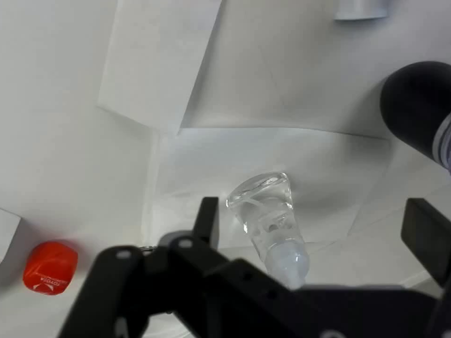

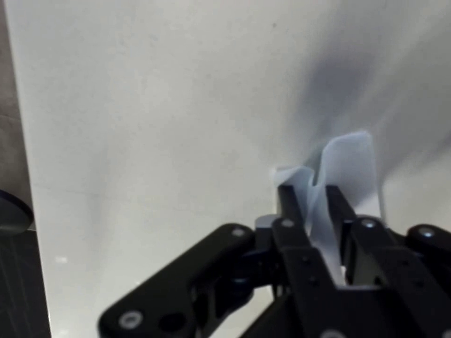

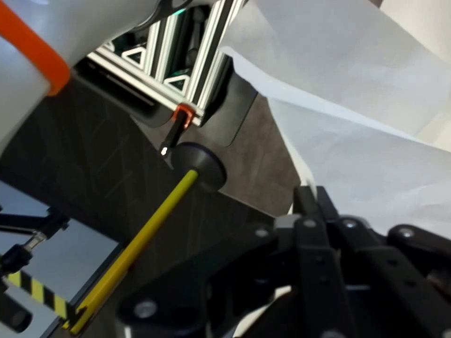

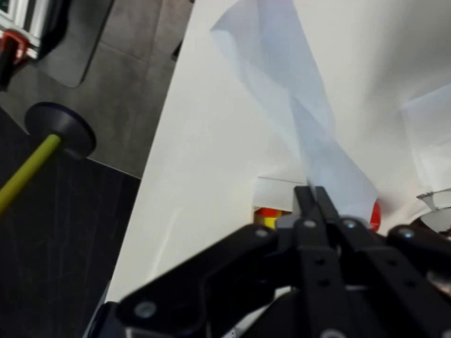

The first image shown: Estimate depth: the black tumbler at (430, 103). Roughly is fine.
That's 32 cm.
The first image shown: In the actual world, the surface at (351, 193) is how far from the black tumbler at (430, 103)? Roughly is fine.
17 cm or so.
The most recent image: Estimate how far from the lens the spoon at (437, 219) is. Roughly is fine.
Estimated at 55 cm.
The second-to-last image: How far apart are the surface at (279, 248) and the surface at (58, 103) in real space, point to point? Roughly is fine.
Around 258 cm, point to point.
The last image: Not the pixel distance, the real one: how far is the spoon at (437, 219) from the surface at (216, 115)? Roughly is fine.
40 cm
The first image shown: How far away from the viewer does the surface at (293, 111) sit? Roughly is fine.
The surface at (293, 111) sits about 38 cm away.
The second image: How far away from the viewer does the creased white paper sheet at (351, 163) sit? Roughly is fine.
About 15 cm.
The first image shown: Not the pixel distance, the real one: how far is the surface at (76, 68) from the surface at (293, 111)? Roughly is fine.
They're about 22 cm apart.
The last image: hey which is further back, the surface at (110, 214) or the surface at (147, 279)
That would be the surface at (110, 214).
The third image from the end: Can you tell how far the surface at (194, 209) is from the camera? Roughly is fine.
Its depth is about 19 cm.
